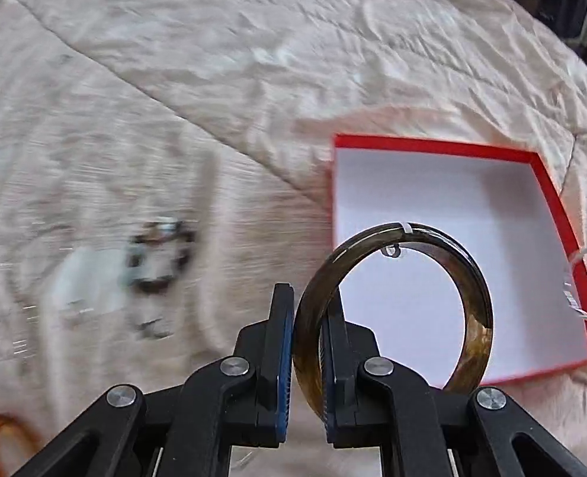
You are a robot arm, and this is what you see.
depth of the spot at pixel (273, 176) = 31.5 centimetres
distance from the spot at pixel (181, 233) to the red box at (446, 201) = 22.9 centimetres
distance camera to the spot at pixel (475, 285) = 11.8 centimetres
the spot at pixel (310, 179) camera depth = 31.4 centimetres
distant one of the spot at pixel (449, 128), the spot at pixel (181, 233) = the spot at pixel (449, 128)
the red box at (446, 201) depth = 30.3 centimetres
